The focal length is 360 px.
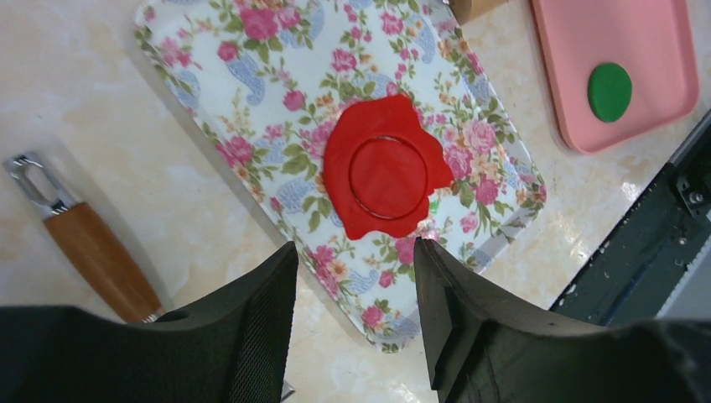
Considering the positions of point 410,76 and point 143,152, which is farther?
point 410,76

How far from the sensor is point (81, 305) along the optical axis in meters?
0.221

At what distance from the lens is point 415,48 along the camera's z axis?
29.7cm

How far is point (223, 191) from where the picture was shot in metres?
0.249

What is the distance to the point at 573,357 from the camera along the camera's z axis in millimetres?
45

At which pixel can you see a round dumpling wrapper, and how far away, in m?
(388, 176), 0.284 m

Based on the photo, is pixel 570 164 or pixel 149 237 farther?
pixel 570 164

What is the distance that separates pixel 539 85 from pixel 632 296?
25.8 centimetres

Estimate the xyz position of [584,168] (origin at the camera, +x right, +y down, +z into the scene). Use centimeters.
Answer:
(23.2, -3.4, 37.4)

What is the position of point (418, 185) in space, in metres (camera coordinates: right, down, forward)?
(0.047, -0.013, 0.295)

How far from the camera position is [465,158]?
31.7cm

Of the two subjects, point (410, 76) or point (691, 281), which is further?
point (691, 281)

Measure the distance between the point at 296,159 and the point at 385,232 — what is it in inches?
3.56

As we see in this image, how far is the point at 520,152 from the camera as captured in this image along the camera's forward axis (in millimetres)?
326

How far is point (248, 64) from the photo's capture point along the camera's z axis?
25.0cm

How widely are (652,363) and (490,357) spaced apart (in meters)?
0.033

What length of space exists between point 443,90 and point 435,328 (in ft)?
0.799

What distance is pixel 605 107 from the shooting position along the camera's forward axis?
373 millimetres
